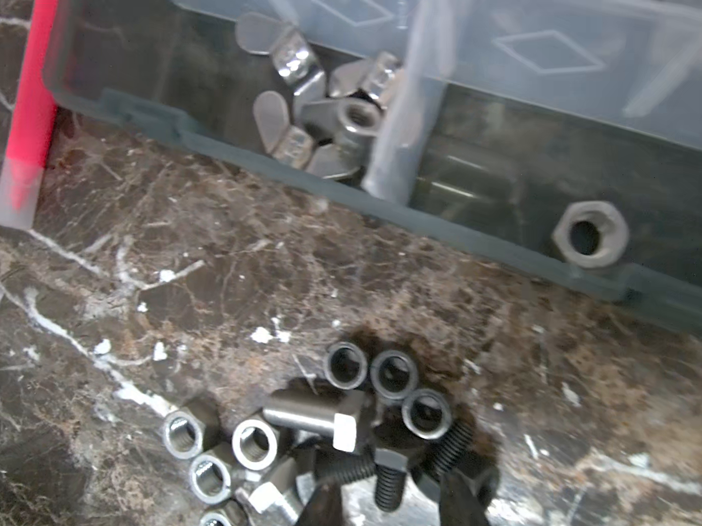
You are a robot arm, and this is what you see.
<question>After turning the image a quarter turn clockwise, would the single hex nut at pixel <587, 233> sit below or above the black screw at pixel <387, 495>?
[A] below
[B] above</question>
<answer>A</answer>
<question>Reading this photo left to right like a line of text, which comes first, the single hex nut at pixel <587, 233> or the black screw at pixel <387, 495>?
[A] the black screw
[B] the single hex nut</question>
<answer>A</answer>
